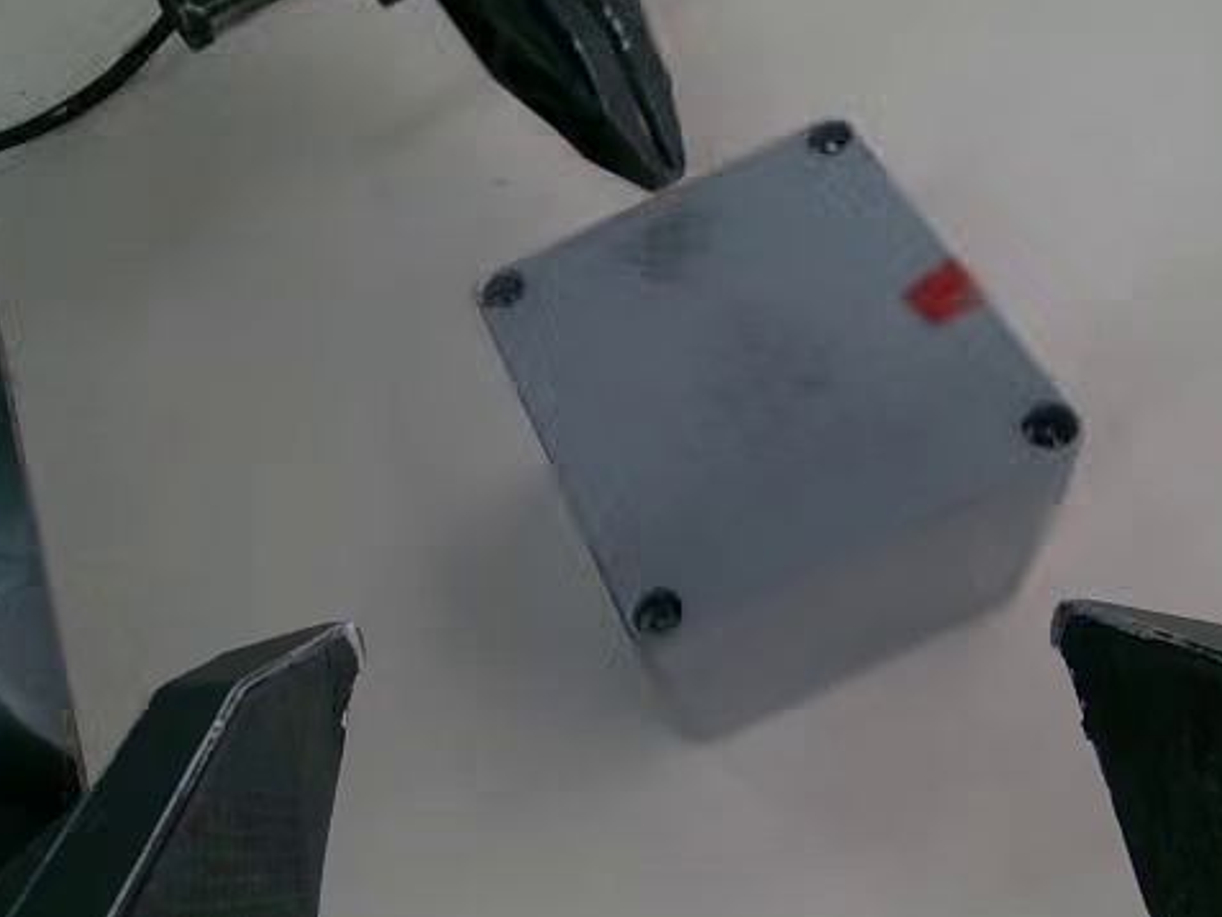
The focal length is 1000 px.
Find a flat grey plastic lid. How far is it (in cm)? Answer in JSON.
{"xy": [754, 367], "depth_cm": 15.4}
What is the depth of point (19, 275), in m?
0.29
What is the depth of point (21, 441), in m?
0.27
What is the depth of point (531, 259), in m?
0.17
